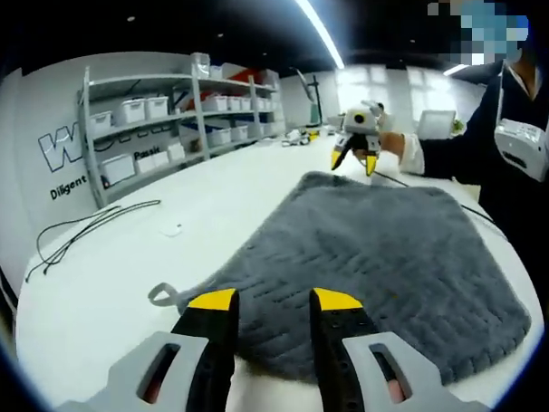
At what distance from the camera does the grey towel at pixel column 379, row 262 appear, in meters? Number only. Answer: 0.165
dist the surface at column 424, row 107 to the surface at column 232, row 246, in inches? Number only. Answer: 263.7
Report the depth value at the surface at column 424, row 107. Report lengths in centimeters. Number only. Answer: 395.1
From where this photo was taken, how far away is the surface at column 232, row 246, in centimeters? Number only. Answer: 25.0
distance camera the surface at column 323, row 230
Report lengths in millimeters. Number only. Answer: 230
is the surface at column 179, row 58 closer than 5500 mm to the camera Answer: Yep.
